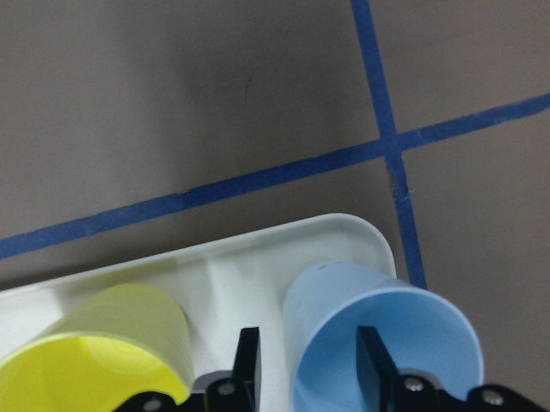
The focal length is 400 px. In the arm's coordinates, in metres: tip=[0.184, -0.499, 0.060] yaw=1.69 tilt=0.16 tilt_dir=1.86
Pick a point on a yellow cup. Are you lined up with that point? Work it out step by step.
Yellow cup: pixel (113, 358)
Going straight down, the gripper lands at: (294, 322)
Offset right in the image: about -0.092 m
Offset up in the image: about -0.025 m
Image right, in the arm's axes = (cos(yaw), sin(yaw)) = (cos(1.69), sin(1.69)) = (-0.119, 0.993)
Image up, in the arm's axes = (-sin(yaw), cos(yaw)) = (-0.993, -0.119)
Move = offset right * image right + offset up * image up = -0.092 * (-0.119, 0.993) + (-0.025) * (-0.993, -0.119) = (0.036, -0.088) m
New position = tip + move = (0.184, -0.499) + (0.036, -0.088) = (0.220, -0.587) m
Distance to move = sqrt(0.036^2 + (-0.088)^2) = 0.095 m
Lined up (within 0.02 m)? 0.095 >= 0.02, so no
